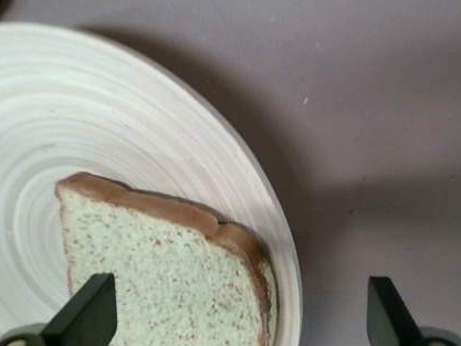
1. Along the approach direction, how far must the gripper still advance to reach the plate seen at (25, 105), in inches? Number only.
4
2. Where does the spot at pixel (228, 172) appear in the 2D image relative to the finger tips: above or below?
above
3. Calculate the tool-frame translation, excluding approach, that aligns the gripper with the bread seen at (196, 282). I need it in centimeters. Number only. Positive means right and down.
-3, 3
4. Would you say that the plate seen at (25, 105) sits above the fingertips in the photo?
yes
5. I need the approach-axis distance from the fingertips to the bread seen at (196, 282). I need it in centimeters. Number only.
6
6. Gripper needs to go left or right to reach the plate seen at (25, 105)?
left
